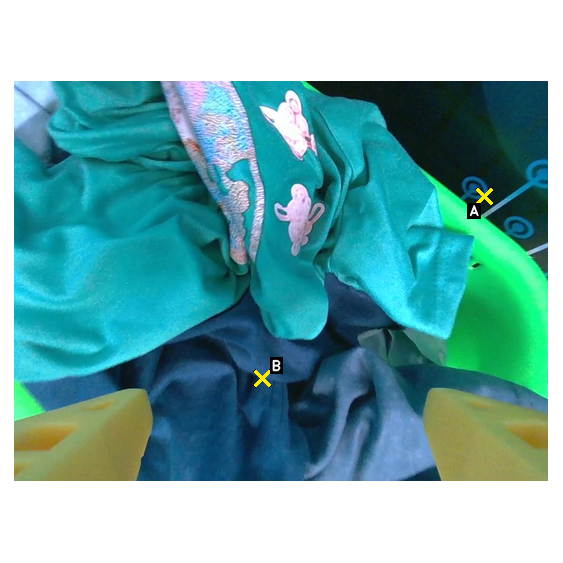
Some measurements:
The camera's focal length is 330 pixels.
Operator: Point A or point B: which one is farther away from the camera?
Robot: point A
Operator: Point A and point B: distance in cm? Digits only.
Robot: 17.7
